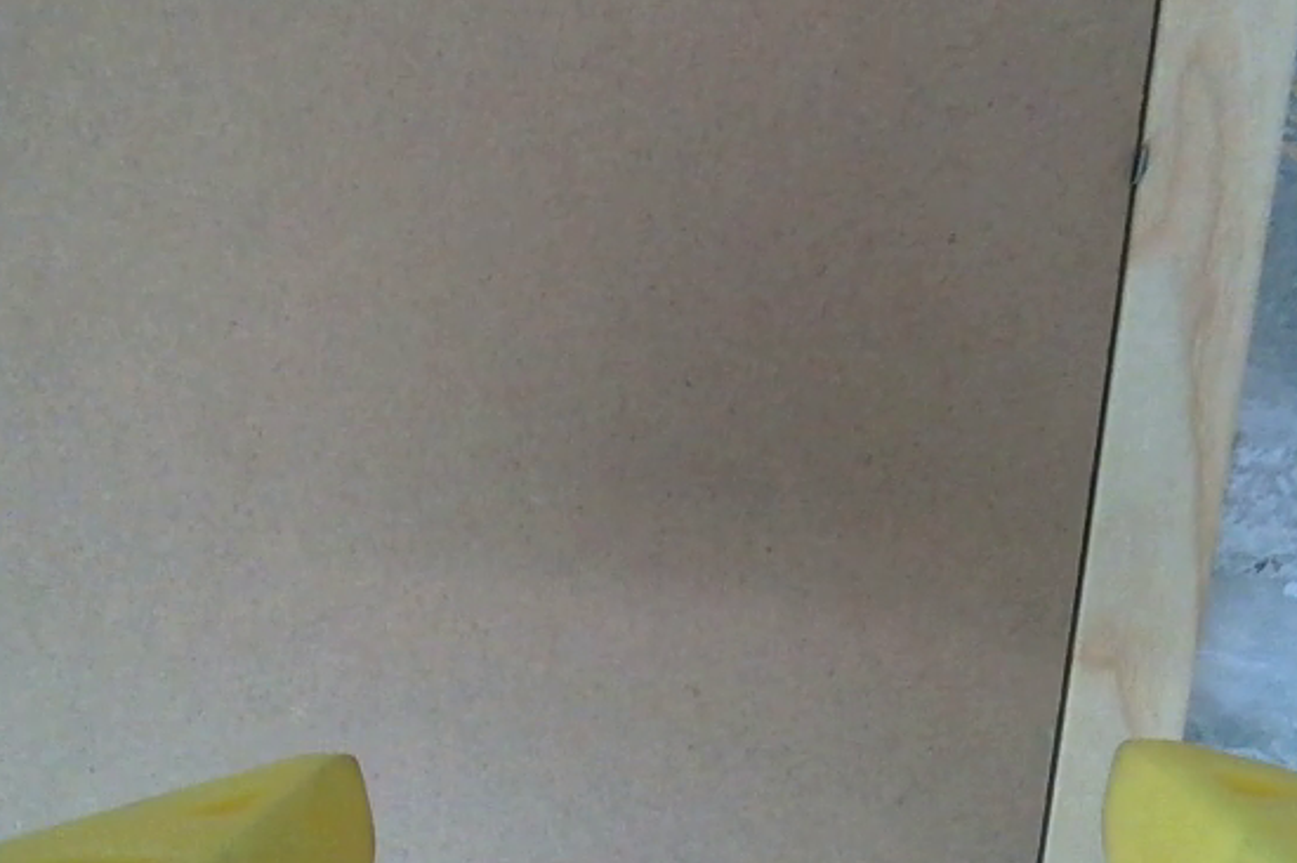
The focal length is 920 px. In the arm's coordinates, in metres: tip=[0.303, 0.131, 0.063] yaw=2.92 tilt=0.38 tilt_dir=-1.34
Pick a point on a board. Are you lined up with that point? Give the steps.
Board: pixel (560, 350)
Where the gripper would land: (792, 636)
Offset right in the picture ≈ -0.036 m
Offset up in the picture ≈ 0.045 m
Picture right, in the arm's axes = (cos(yaw), sin(yaw)) = (cos(2.92), sin(2.92)) = (-0.976, 0.220)
Picture up, in the arm's axes = (-sin(yaw), cos(yaw)) = (-0.220, -0.976)
Move = offset right × picture right + offset up × picture up = -0.036 × (-0.976, 0.220) + 0.045 × (-0.220, -0.976) = (0.025, -0.052) m
New position = tip + move = (0.303, 0.131) + (0.025, -0.052) = (0.328, 0.079) m
Distance to move = √(0.025² + (-0.052)²) = 0.058 m
Lined up (within 0.02 m)? 0.058 ≥ 0.02, so no
